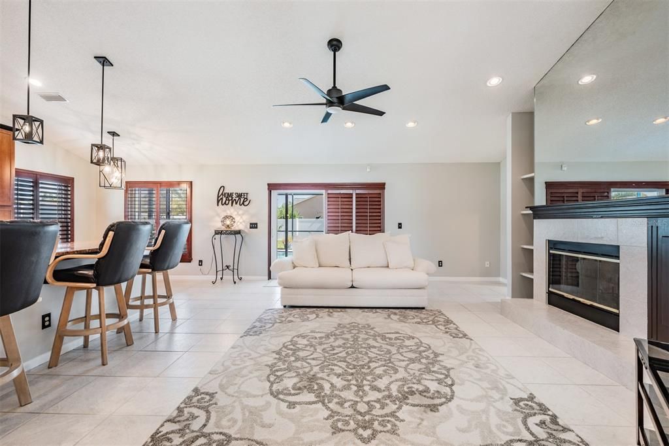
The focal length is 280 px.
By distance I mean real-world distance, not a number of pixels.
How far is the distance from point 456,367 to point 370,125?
3474mm

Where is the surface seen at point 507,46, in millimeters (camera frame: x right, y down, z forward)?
(1726, -1759, 2812)

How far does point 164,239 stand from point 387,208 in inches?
163

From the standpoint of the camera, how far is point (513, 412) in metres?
1.64

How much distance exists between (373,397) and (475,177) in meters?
5.19

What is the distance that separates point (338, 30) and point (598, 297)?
341 centimetres

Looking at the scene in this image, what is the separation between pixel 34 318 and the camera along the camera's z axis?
2176mm

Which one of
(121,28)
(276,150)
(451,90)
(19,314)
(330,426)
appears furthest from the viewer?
(276,150)

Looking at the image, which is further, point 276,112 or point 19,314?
point 276,112

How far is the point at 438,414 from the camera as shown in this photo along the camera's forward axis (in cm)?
162

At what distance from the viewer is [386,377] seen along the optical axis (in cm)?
202

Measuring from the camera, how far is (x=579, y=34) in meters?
2.71

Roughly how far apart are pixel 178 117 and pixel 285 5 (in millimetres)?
2602

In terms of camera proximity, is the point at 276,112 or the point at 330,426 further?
the point at 276,112

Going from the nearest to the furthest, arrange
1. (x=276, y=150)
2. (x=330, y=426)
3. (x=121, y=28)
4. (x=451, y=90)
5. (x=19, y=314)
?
(x=330, y=426) < (x=19, y=314) < (x=121, y=28) < (x=451, y=90) < (x=276, y=150)

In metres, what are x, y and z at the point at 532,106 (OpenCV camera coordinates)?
(2.62, -1.54, 3.74)

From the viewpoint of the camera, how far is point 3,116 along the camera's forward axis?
3.93 metres

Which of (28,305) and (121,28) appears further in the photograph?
(121,28)

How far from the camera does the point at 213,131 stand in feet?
15.1

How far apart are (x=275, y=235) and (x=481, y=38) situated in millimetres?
4776

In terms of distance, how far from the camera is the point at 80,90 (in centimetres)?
350

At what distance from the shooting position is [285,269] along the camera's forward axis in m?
4.06

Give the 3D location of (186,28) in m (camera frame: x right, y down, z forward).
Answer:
(-1.38, -1.81, 2.62)
